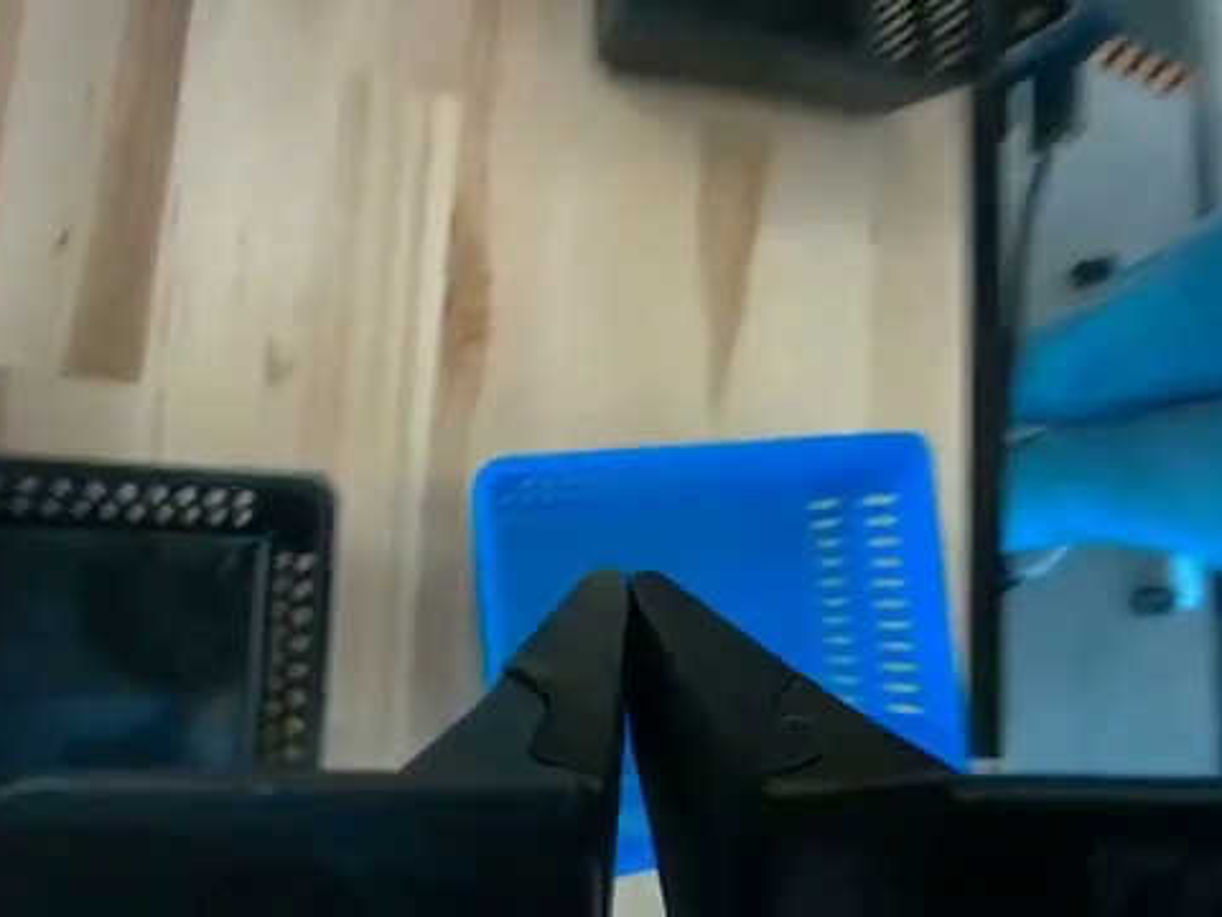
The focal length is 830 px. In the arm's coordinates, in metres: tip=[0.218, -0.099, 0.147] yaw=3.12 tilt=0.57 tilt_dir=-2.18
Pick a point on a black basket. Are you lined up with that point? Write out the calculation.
Black basket: pixel (24, 615)
Spot straight below the gripper: (422, 582)
Offset right in the picture ≈ -0.113 m
Offset up in the picture ≈ -0.007 m
Picture right, in the arm's axes = (cos(yaw), sin(yaw)) = (cos(3.12), sin(3.12)) = (-1.000, 0.022)
Picture up, in the arm's axes = (-sin(yaw), cos(yaw)) = (-0.022, -1.000)
Move = offset right × picture right + offset up × picture up = -0.113 × (-1.000, 0.022) + (-0.007) × (-0.022, -1.000) = (0.113, 0.005) m
New position = tip + move = (0.218, -0.099) + (0.113, 0.005) = (0.331, -0.094) m
Distance to move = √(0.113² + 0.005²) = 0.113 m
Lined up (within 0.02 m)? 0.113 ≥ 0.02, so no
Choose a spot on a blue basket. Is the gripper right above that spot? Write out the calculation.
Blue basket: pixel (787, 523)
Spot straight below the gripper: (422, 582)
Offset right in the picture ≈ 0.138 m
Offset up in the picture ≈ 0.021 m
Picture right, in the arm's axes = (cos(yaw), sin(yaw)) = (cos(3.12), sin(3.12)) = (-1.000, 0.022)
Picture up, in the arm's axes = (-sin(yaw), cos(yaw)) = (-0.022, -1.000)
Move = offset right × picture right + offset up × picture up = 0.138 × (-1.000, 0.022) + 0.021 × (-0.022, -1.000) = (-0.138, -0.018) m
New position = tip + move = (0.218, -0.099) + (-0.138, -0.018) = (0.080, -0.117) m
Distance to move = √((-0.138)² + (-0.018)²) = 0.139 m
Lined up (within 0.02 m)? 0.139 ≥ 0.02, so no
